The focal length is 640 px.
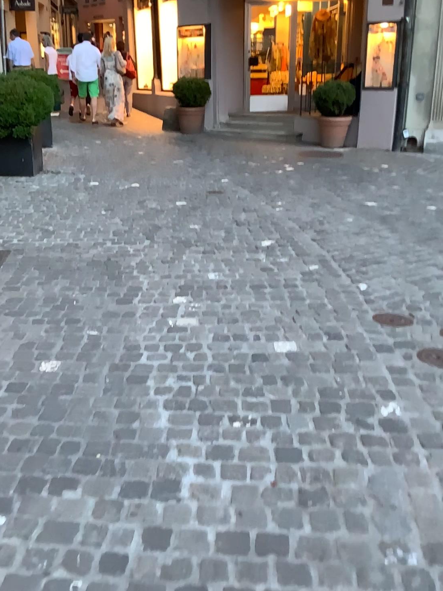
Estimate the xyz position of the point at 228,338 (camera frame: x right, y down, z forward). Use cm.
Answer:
(3, 21, 314)

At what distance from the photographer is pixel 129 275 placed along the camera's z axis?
13.2ft

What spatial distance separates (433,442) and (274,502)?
68cm

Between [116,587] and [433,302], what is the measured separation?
8.49 feet

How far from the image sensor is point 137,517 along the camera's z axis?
1.90 metres

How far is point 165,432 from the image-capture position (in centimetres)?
234

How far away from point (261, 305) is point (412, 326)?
80cm

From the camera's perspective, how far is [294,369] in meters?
2.84

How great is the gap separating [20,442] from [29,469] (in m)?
0.17

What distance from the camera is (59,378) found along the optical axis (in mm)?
2711

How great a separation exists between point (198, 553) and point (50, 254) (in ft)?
10.00

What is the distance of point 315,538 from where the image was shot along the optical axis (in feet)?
6.00

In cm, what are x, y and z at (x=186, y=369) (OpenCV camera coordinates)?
(-16, 32, 284)

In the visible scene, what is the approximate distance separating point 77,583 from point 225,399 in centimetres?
106

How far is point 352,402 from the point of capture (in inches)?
101

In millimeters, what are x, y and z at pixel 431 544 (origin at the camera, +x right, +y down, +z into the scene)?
(578, 687, 1820)

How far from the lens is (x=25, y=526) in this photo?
1.83 meters

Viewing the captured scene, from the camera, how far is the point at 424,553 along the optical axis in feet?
5.85
